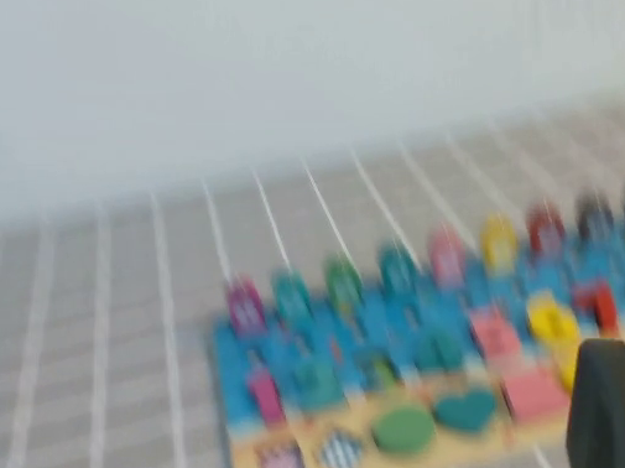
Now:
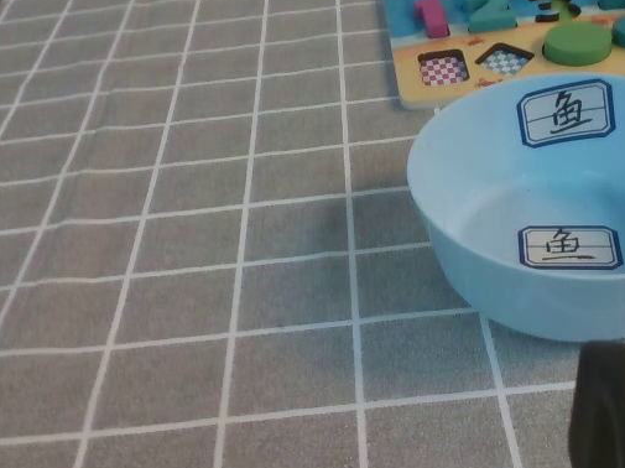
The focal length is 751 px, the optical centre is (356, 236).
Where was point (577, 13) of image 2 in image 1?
[397, 375]
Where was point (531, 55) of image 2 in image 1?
[364, 441]
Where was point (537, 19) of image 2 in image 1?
[363, 387]
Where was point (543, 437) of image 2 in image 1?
out of view
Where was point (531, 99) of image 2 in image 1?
out of view
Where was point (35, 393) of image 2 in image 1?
out of view
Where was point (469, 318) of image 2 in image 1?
out of view
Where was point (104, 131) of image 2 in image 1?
out of view
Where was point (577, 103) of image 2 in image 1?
out of view
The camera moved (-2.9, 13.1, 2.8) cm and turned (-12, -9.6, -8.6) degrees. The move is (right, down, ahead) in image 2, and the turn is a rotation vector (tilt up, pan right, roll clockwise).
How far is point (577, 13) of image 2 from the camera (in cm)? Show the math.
Same point in image 1: (397, 375)
Lens distortion: small
With the camera's turn undone = (397, 375) rotated by (12, 9.6, 8.6) degrees = (514, 232)
Disparity in y = 232 − 13 = 219 px
Pixels from centre = 232 − 236 = -4 px
Depth = (focal length × move down − pixels from centre × move ahead) ÷ disparity = (751 × 13.1 − (-4) × 2.8) ÷ 219 = (9838.1 − (-11.2)) ÷ 219 = 9849.3 ÷ 219 = 45.0 cm
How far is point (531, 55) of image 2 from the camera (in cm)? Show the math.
Same point in image 1: (364, 441)
Lens distortion: small
With the camera's turn undone = (364, 441) rotated by (12, 9.6, 8.6) degrees = (470, 289)
Disparity in y = 289 − 55 = 234 px
Pixels from centre = 289 − 236 = 53 px
Depth = (focal length × move down − pixels from centre × move ahead) ÷ disparity = (751 × 13.1 − 53 × 2.8) ÷ 234 = (9838.1 − 148.4) ÷ 234 = 9689.7 ÷ 234 = 41.4 cm
